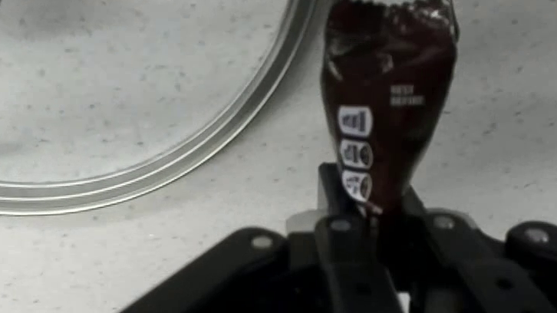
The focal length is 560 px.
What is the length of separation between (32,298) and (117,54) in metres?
0.169

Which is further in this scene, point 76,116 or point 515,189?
point 515,189

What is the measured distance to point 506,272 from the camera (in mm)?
103

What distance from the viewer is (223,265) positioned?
11.3 cm

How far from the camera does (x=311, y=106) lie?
0.911 ft

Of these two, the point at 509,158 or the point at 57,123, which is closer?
the point at 57,123

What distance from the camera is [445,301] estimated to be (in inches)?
4.47

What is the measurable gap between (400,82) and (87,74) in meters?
0.178

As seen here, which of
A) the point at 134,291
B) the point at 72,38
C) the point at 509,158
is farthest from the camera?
the point at 134,291

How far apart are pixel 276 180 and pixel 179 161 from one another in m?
0.053

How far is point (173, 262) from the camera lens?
12.82 inches

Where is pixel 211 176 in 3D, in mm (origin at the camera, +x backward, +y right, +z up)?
(-295, -36, -10)

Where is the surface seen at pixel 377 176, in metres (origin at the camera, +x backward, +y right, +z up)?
(-0.137, 0.024, -0.005)

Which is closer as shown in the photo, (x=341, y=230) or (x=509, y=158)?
(x=341, y=230)

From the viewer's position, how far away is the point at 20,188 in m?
0.288

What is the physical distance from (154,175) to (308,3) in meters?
0.116

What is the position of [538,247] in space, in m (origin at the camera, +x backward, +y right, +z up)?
(-0.118, 0.054, -0.019)

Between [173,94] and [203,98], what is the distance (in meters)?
0.015

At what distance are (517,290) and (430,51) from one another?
53mm

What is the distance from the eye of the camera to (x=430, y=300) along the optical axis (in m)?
0.124

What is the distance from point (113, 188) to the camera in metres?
0.289

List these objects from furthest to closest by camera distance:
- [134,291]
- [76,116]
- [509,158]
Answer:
[134,291] > [509,158] > [76,116]

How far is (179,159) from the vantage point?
0.283 metres
